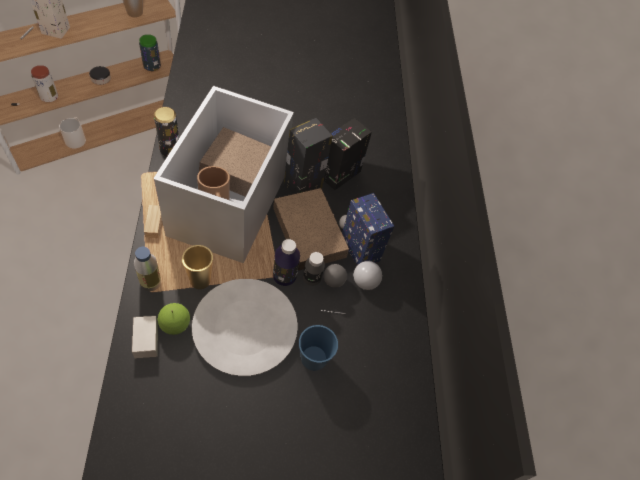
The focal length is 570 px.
Give the depth of the bottle at x=313, y=269 relative to the camera.
Answer:
Maybe 1.27 meters.
Compute the depth difference, the spot at pixel x=297, y=26 minus the cup at x=198, y=261.
Answer:
The spot at pixel x=297, y=26 sits 0.55 meters further back.
Which one is less deep in the scene, the box at x=311, y=226 or the spot at pixel x=611, y=94?
Answer:
Pretty sure it's the box at x=311, y=226.
Less than 0.7 meters from the camera: is that where the spot at pixel x=195, y=233 is? (yes/no)
Answer:
No.
What distance separates the spot at pixel x=237, y=363 from the camera?
Answer:
Roughly 1.20 meters from the viewpoint.
Depth-wise, the spot at pixel x=70, y=420 or the spot at pixel x=287, y=165: which comes first?
Answer:
That's the spot at pixel x=287, y=165.
Camera distance of the spot at pixel x=149, y=174?
Answer:
Depth: 1.45 meters.
How long would a straight line from the bottle at x=313, y=269 to the cup at x=198, y=261 be?
Answer:
~0.26 meters
